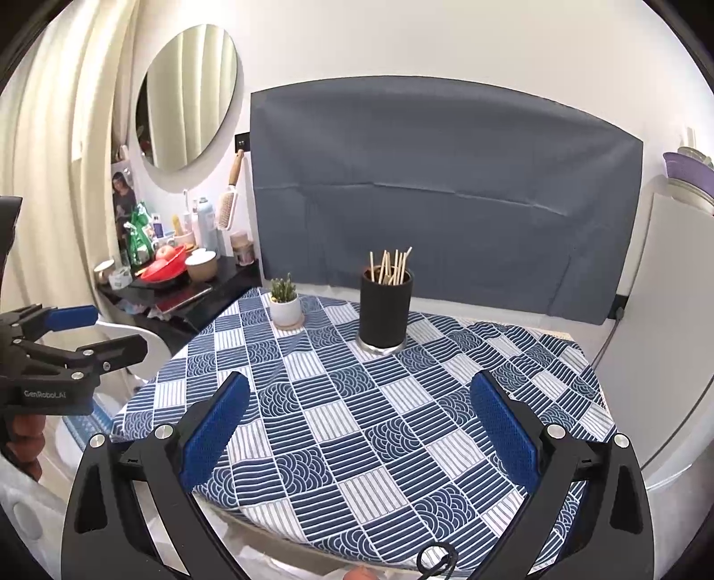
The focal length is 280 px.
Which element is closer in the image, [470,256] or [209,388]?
[209,388]

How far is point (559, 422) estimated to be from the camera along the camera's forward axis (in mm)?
379

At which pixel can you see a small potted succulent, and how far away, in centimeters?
(284,304), 61.9 centimeters

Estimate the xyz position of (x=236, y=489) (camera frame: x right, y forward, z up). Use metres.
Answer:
(-0.173, 0.295, -0.277)

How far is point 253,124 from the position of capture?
2.163 feet

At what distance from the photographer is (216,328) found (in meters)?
0.644

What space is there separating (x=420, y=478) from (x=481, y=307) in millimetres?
548

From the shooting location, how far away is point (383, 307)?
55.1 centimetres

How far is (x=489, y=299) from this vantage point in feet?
2.376

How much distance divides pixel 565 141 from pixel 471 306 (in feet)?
1.810

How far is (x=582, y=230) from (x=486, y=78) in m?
0.472

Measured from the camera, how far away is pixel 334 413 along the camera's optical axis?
1.448ft

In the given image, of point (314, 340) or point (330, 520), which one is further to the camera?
point (314, 340)

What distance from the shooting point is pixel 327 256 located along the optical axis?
2.626 feet

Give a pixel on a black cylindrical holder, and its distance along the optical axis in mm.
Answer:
[385,312], 556 mm

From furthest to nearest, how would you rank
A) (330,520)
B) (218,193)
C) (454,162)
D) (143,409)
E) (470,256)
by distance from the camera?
(218,193), (470,256), (454,162), (143,409), (330,520)

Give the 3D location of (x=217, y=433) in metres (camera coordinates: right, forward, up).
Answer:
(-0.050, 0.081, -0.049)

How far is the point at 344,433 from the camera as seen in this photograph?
1.325ft

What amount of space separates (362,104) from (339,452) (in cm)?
75.2
